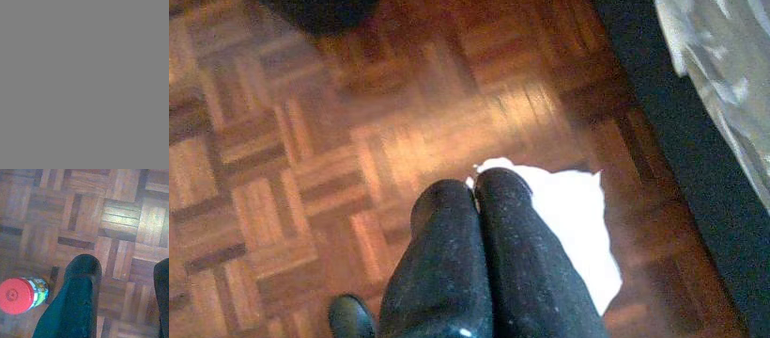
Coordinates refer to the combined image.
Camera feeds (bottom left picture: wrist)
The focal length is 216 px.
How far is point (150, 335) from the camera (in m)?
0.659
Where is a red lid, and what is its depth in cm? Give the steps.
Position in the image: (21, 294)
Edges: (15, 278), (15, 314)
Span in pixels = 314 - 278 = 36 px
Physical span ≈ 9.4 cm
Depth = focal length * physical span / span in pixels = 216 * 9.4 / 36 = 56.4 cm
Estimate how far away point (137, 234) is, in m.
0.676
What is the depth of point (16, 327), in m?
0.697
